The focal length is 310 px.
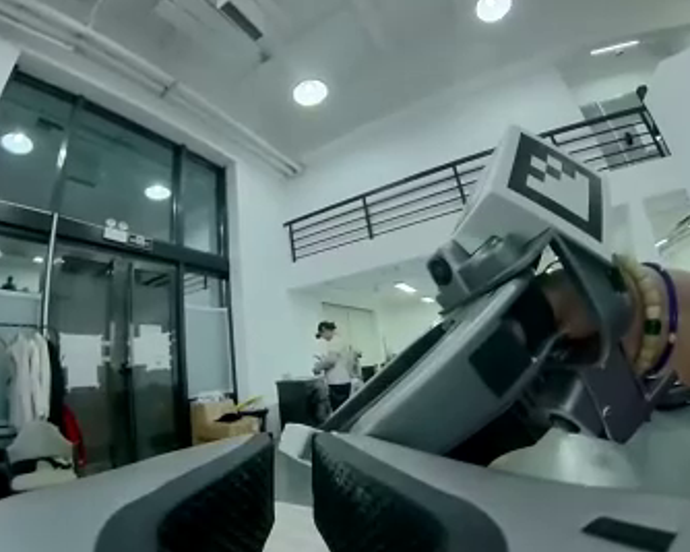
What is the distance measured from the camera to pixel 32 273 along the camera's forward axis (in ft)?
7.04

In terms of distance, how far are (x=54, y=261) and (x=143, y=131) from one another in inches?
94.97

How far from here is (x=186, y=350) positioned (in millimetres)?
3757

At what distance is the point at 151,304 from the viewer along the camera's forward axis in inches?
133.94

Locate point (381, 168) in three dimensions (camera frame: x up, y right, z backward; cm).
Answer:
(191.4, 67.1, -550.8)

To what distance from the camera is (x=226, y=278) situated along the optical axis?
470.7cm

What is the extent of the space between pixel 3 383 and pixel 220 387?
2811 mm

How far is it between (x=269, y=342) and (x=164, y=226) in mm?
2401

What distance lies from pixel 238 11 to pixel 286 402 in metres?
4.89

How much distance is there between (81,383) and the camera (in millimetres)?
2387

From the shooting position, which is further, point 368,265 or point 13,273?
point 368,265

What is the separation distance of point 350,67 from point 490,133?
2.63m

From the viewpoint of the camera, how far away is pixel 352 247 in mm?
5381

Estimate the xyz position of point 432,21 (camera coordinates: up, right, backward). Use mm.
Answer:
(4130, 1574, -4367)

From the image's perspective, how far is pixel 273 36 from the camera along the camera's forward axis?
4.22 meters

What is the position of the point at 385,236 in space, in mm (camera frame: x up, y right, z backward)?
(645, 667, -5186)

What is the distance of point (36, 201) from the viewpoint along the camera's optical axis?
2295 mm

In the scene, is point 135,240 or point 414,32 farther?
point 414,32

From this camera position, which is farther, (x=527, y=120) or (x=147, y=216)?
(x=527, y=120)

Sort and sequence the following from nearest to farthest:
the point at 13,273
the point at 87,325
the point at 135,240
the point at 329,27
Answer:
the point at 13,273
the point at 87,325
the point at 135,240
the point at 329,27

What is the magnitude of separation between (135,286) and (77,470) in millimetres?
2253

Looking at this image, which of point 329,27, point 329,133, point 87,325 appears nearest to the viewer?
point 87,325

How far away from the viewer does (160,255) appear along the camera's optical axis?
11.734ft
